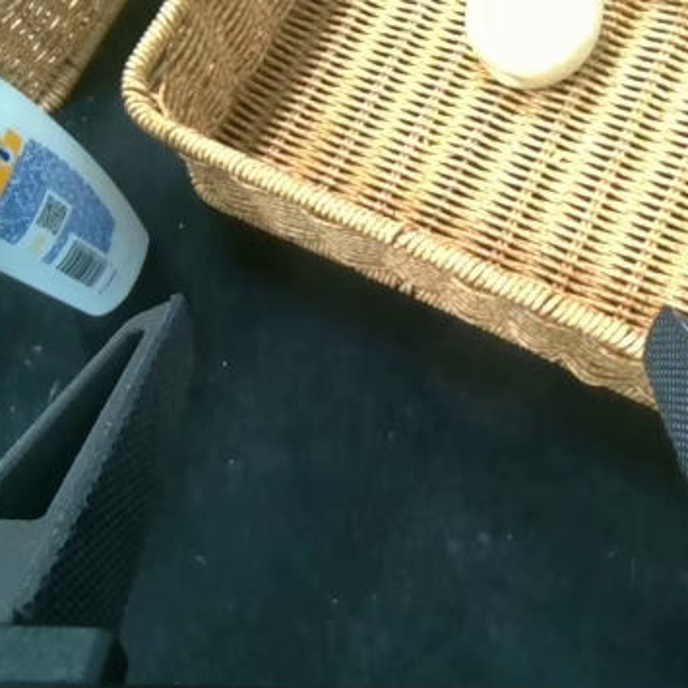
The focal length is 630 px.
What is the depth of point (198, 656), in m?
0.260
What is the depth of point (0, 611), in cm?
6.7
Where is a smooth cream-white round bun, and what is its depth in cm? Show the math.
Position in the image: (533, 37)
Endpoints: (469, 44), (595, 44)
Size in pixels = 595 - 469 = 126 px
Physical size: about 5.3 cm
Depth = focal length * physical size / size in pixels = 630 * 5.3 / 126 = 26.5 cm
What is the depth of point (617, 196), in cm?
27.2
